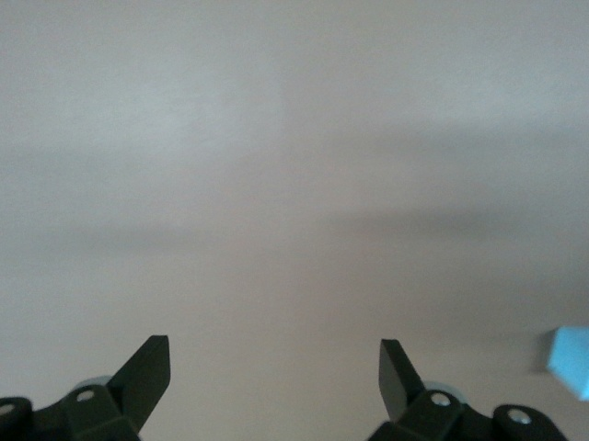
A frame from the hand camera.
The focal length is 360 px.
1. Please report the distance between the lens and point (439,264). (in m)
0.440m.
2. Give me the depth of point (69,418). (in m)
0.095m or so.
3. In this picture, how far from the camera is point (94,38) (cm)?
It's roughly 38.9cm from the lens.
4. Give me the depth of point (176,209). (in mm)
About 436mm from the camera.
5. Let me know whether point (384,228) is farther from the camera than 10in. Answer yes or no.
yes
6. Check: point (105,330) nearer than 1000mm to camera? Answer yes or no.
yes
